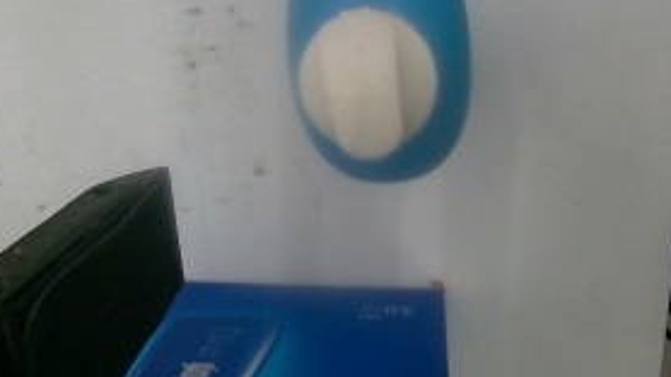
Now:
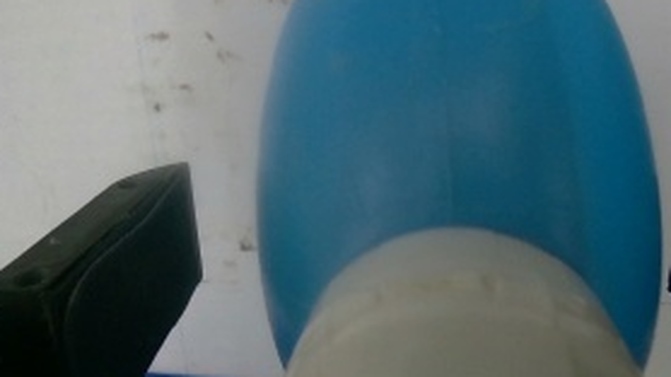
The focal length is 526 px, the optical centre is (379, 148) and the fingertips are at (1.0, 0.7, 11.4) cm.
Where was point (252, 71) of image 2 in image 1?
[263, 35]
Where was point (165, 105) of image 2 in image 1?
[198, 63]
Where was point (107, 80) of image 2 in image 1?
[154, 45]
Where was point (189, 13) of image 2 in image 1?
out of view
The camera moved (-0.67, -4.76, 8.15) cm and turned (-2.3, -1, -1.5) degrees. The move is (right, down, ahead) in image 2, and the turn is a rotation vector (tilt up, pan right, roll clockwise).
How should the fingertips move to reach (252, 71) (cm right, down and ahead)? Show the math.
In image 1: (263, 35)
Lens distortion: small
With the camera's turn undone = (263, 35) rotated by (2.3, 1, 1.5) degrees = (275, 10)
Shift in y = 10 − 71 = -61 px
Pixels from centre = 10 − 148 = -138 px
Depth = (focal length × move down − pixels from centre × move ahead) ÷ shift = (526 × (-4.76) − (-138) × 8.15) ÷ (-61) = (-2503.76 − (-1124.7)) ÷ (-61) = -1379.06 ÷ (-61) = 22.6 cm
Right of the camera = (x − centre x) × depth ÷ focal length = (252 − 379) × 22.6 ÷ 526 = -5.5 cm
Down from the camera = (y − centre y) × depth ÷ focal length = (71 − 148) × 22.6 ÷ 526 = -3.3 cm
From the fingertips = (right, down, depth) − fingertips = (-5.5, -3.3, 22.6) − (1.0, 0.7, 11.4) = (-6.5, -4.0, 11.2) cm
Would the fingertips close on that exact spot? no
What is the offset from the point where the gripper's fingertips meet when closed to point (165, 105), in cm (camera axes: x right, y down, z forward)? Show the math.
In image 1: (198, 63)
Lens distortion: small
With the camera's turn undone = (198, 63) rotated by (2.3, 1, 1.5) degrees = (209, 37)
Shift in y = 37 − 105 = -68 px
Pixels from centre = 37 − 148 = -111 px
Depth = (focal length × move down − pixels from centre × move ahead) ÷ shift = (526 × (-4.76) − (-111) × 8.15) ÷ (-68) = (-2503.76 − (-904.65)) ÷ (-68) = -1599.11 ÷ (-68) = 23.5 cm
Right of the camera = (x − centre x) × depth ÷ focal length = (165 − 379) × 23.5 ÷ 526 = -9.6 cm
Down from the camera = (y − centre y) × depth ÷ focal length = (105 − 148) × 23.5 ÷ 526 = -1.9 cm
From the fingertips = (right, down, depth) − fingertips = (-9.6, -1.9, 23.5) − (1.0, 0.7, 11.4) = (-10.6, -2.6, 12.1) cm
Would the fingertips close on that exact spot? no
